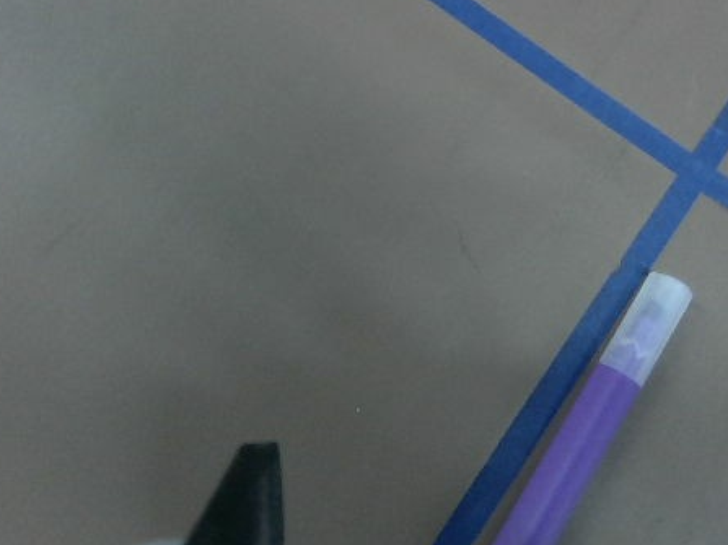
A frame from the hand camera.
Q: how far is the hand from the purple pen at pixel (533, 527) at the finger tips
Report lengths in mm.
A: 63
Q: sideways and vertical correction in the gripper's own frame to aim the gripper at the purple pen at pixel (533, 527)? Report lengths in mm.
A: 11 to the right, then 43 down
